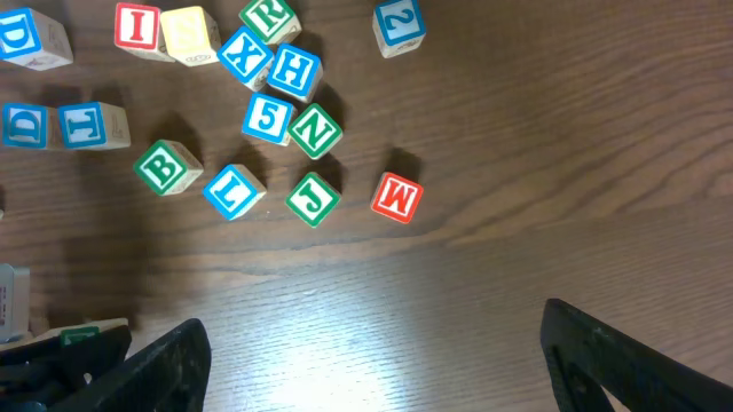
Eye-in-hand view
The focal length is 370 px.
The way the red block at pixel (397, 195) must go, vertically in the frame, to land at the blue block at pixel (270, 112) is up.
In the camera's frame, moving the red block at pixel (397, 195) to where the wooden block at pixel (34, 40) is takes 25 centimetres to the left, 11 centimetres up and 2 centimetres back.
Increasing the gripper's distance from the blue block at pixel (270, 112) requires a lateral move to the right.
